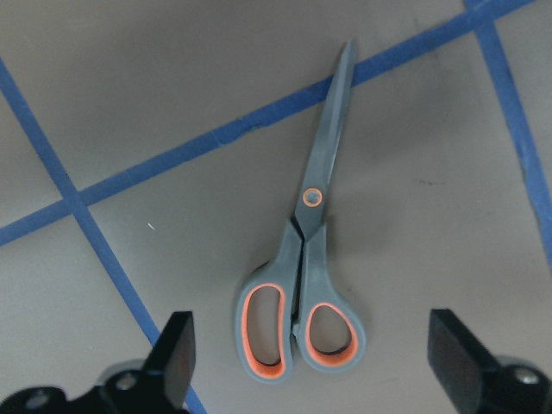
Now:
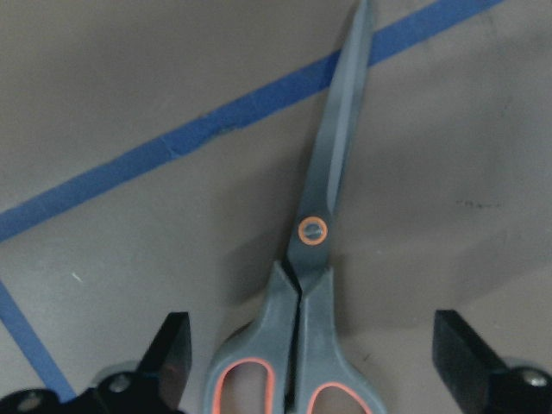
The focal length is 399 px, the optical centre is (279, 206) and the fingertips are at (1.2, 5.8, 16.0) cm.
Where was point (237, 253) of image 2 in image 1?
[261, 212]
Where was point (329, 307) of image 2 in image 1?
[323, 249]
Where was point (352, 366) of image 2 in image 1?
[339, 291]
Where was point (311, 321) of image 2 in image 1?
[310, 259]
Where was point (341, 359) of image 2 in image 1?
[331, 286]
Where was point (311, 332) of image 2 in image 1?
[310, 266]
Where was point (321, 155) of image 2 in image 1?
[320, 147]
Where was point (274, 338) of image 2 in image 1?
[285, 270]
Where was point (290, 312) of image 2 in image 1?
[296, 253]
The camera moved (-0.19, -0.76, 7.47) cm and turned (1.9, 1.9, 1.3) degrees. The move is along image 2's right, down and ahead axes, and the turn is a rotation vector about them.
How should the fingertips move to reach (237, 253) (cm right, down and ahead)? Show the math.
Same point in image 1: (261, 212)
Lens distortion: small
With the camera's turn undone = (261, 212) rotated by (-1.9, -1.9, -1.3) degrees = (248, 226)
Disparity in y = 226 − 253 = -27 px
Pixels from centre = 226 − 206 = 20 px
Depth = (focal length × move down − pixels from centre × move ahead) ÷ disparity = (399 × (-0.76) − 20 × 7.47) ÷ (-27) = (-303.24 − 149.4) ÷ (-27) = -452.64 ÷ (-27) = 16.8 cm
Right of the camera = (x − centre x) × depth ÷ focal length = (237 − 279) × 16.8 ÷ 399 = -1.8 cm
Down from the camera = (y − centre y) × depth ÷ focal length = (253 − 206) × 16.8 ÷ 399 = 2.0 cm
Offset = (right, down, depth) − fingertips = (-1.8, 2.0, 16.8) − (1.2, 5.8, 16.0) = (-3.0, -3.8, 0.8) cm
Would closing now pinch that exact spot? no
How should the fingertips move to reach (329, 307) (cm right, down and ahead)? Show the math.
Same point in image 1: (323, 249)
Lens distortion: small
With the camera's turn undone = (323, 249) rotated by (-1.9, -1.9, -1.3) degrees = (311, 261)
Disparity in y = 261 − 307 = -46 px
Pixels from centre = 261 − 206 = 55 px
Depth = (focal length × move down − pixels from centre × move ahead) ÷ disparity = (399 × (-0.76) − 55 × 7.47) ÷ (-46) = (-303.24 − 410.85) ÷ (-46) = -714.09 ÷ (-46) = 15.5 cm
Right of the camera = (x − centre x) × depth ÷ focal length = (329 − 279) × 15.5 ÷ 399 = 1.9 cm
Down from the camera = (y − centre y) × depth ÷ focal length = (307 − 206) × 15.5 ÷ 399 = 3.9 cm
Offset = (right, down, depth) − fingertips = (1.9, 3.9, 15.5) − (1.2, 5.8, 16.0) = (0.7, -1.9, -0.5) cm
Would closing now pinch that exact spot? no
